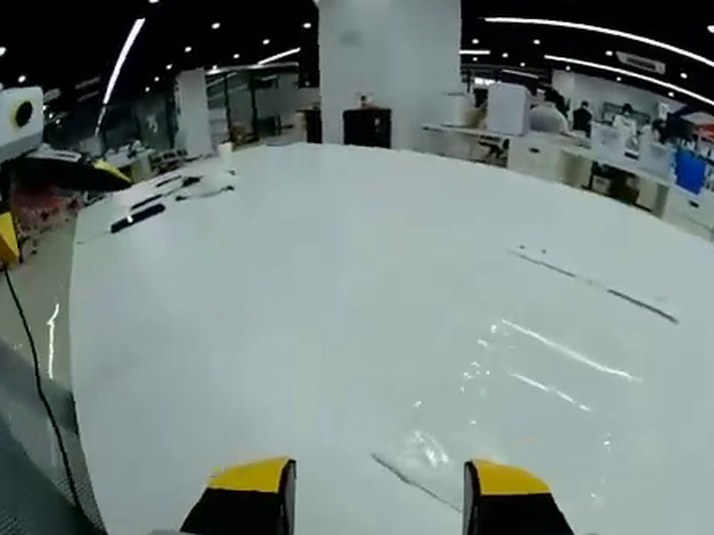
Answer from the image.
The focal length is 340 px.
Camera-to-surface at (542,263) range? Tell me briefly.
Roughly 442 mm.
how far between the surface at (125,476) and the bag at (534,370)
Tell me briefly.
Around 367 mm.
Is the bag at (534,370) farther from the camera than the surface at (472,241), or is it the other way around? Tell me briefly.
The surface at (472,241), I'd say.
